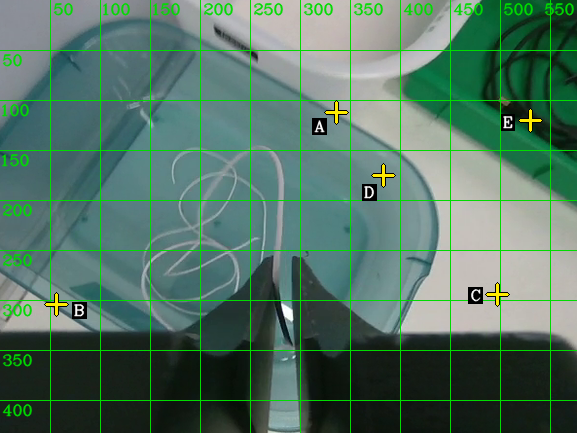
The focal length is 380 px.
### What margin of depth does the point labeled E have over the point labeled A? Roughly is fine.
4 inches

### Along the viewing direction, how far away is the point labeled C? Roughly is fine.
16 inches

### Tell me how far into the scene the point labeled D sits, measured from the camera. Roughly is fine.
14 inches

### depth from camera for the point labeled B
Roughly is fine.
11 inches

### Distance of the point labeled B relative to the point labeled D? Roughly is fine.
11 inches

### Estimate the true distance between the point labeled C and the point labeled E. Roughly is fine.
8 inches

